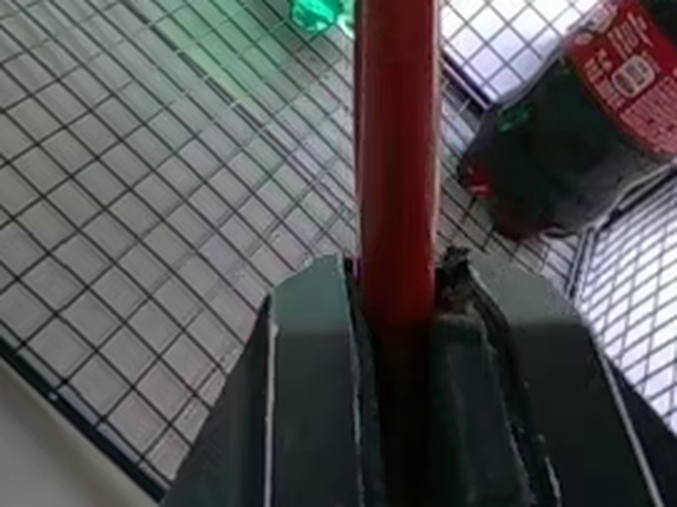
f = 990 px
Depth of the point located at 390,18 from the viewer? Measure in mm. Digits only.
76
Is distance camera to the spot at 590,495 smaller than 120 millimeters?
yes
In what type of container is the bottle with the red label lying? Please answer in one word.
Basket
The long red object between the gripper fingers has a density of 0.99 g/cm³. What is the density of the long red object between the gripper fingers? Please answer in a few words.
0.99 g/cm³
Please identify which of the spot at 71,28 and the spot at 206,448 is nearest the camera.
spot at 206,448
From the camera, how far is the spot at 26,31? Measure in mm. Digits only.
276
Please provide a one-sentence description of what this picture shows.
A gripper with dark fingers holds a long red object above a wire mesh basket that contains a dark bottle with a red label and a shiny green item.
